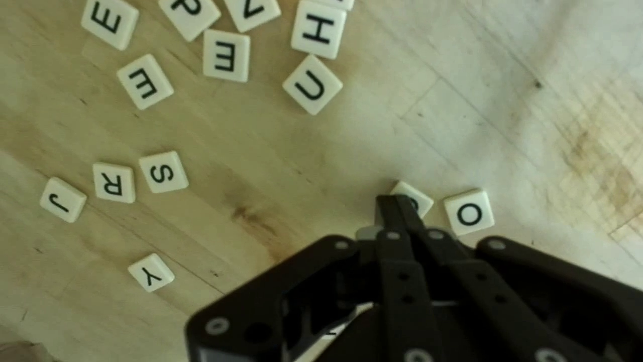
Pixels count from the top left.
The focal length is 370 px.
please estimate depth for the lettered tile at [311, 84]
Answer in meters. Roughly 0.15 m.
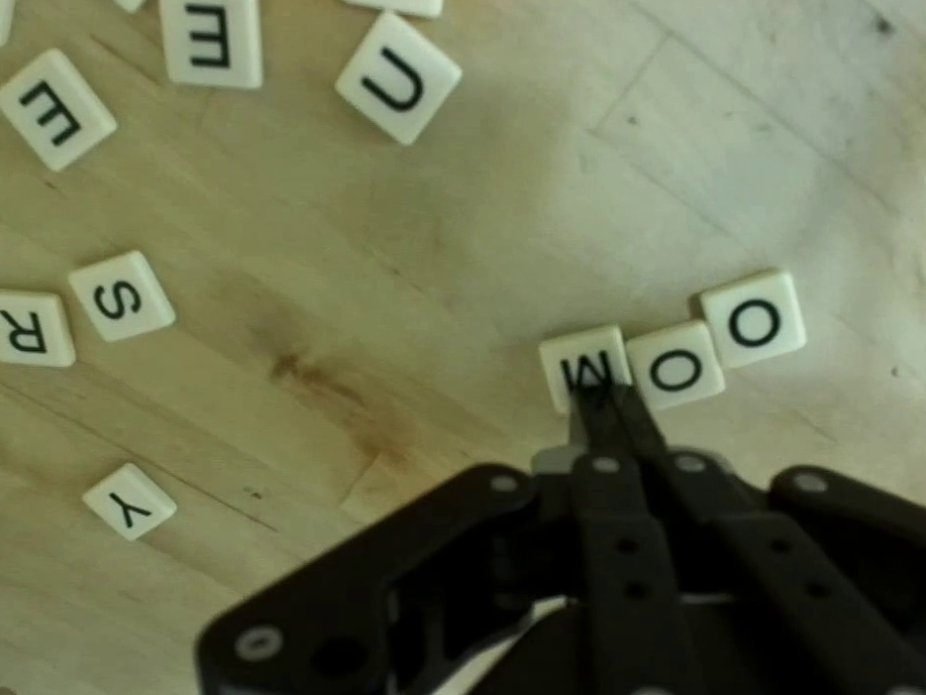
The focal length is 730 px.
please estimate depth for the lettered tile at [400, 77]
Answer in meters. Roughly 0.14 m.
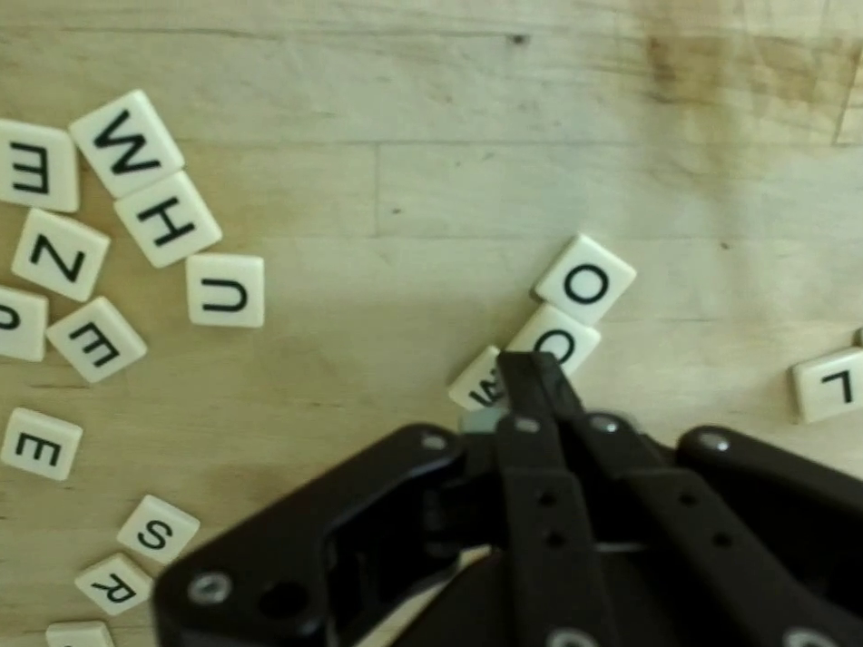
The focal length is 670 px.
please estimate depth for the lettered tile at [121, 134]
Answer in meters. Roughly 0.15 m.
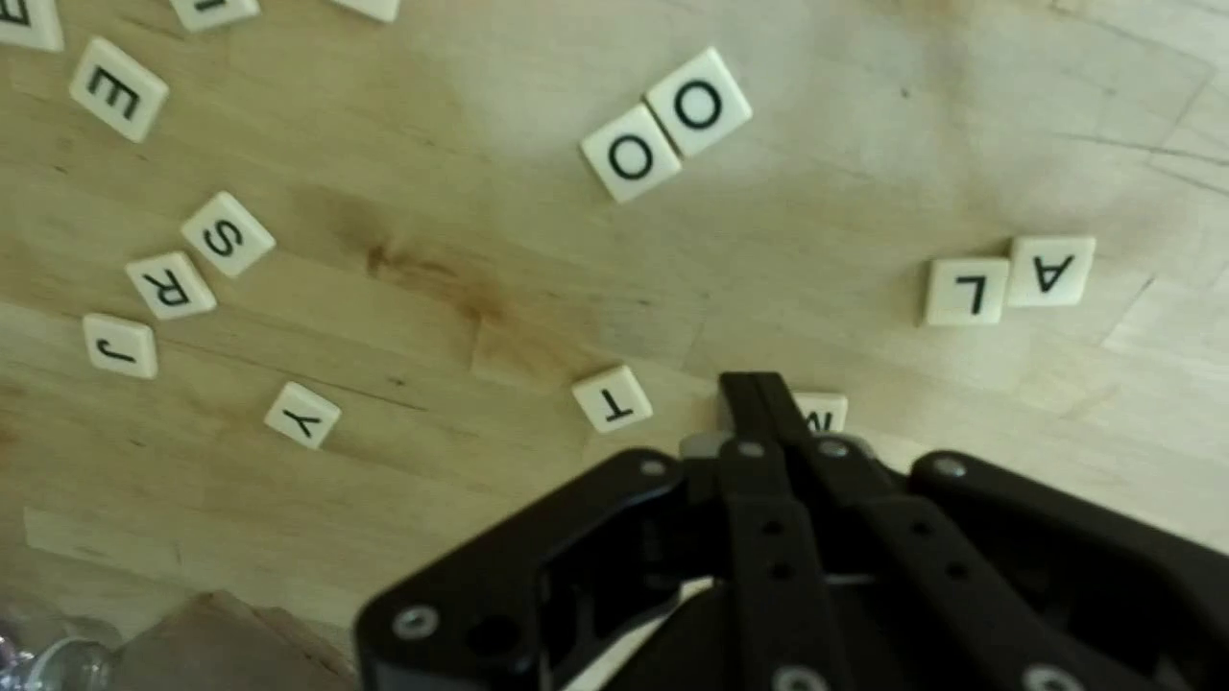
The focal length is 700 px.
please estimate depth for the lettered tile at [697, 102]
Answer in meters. Roughly 0.17 m.
